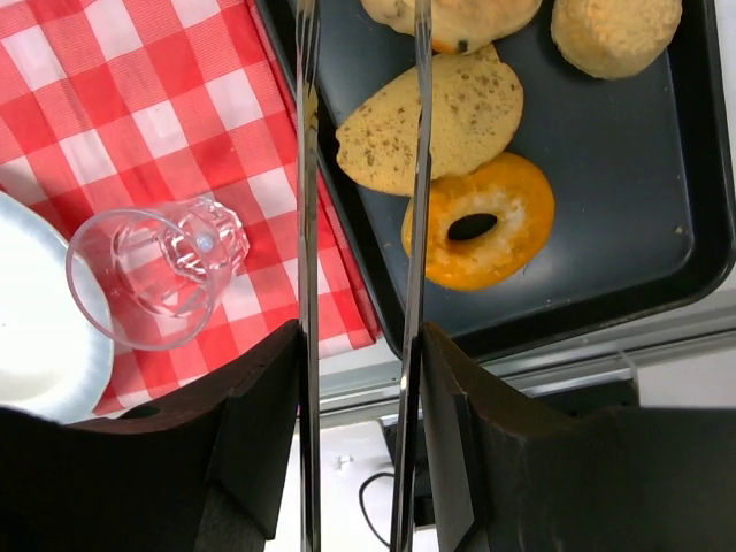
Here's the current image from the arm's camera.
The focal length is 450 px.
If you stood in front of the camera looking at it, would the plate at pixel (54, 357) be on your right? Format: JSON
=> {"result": "yes"}
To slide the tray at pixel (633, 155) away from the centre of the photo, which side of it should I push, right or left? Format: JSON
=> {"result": "left"}
